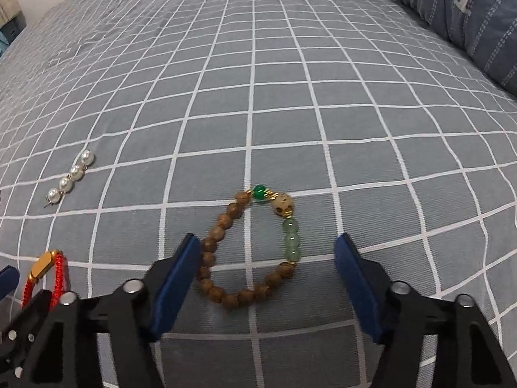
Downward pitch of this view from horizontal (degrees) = 59
